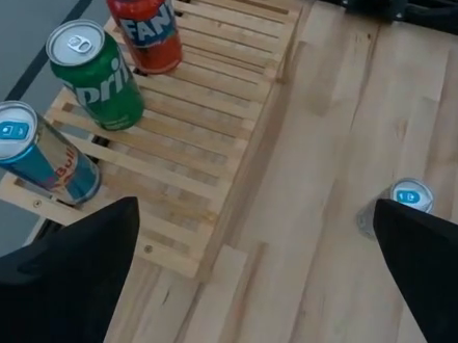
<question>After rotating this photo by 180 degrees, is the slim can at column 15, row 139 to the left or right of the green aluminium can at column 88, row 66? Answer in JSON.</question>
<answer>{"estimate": "right"}</answer>
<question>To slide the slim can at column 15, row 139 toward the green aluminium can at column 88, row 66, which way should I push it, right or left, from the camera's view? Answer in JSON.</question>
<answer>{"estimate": "right"}</answer>
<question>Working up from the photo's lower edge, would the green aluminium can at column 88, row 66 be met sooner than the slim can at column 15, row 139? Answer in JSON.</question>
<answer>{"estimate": "no"}</answer>
